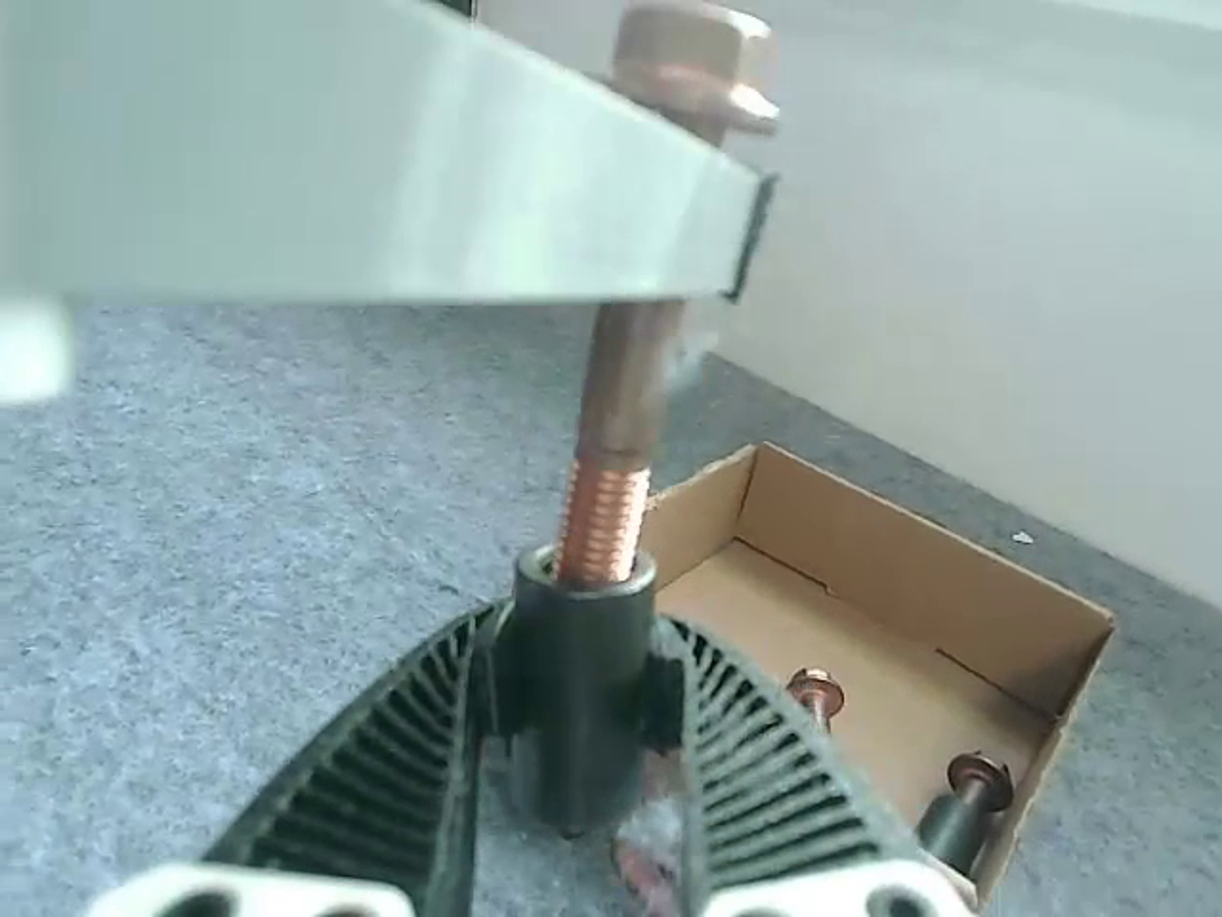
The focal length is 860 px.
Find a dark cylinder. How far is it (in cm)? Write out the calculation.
Location: (579, 640)
Opposite edges: (512, 690), (642, 696)
Apparent size = √((642 - 512)² + (696 - 690)²) = 130 px
Actual size ≈ 1.7 cm
Distance = focal length × actual size / apparent size = 860 × 1.7 / 130 = 11.2 cm
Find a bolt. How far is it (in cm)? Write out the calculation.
Location: (812, 686)
Opposite edges: (798, 670), (836, 713)
Apparent size = √((836 - 798)² + (713 - 670)²) = 57 px
Actual size ≈ 2.0 cm
Distance = focal length × actual size / apparent size = 860 × 2.0 / 57 = 30.2 cm
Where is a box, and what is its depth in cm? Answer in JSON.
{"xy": [957, 650], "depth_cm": 34.4}
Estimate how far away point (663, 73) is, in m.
0.09
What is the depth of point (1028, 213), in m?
0.43
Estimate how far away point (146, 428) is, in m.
0.41
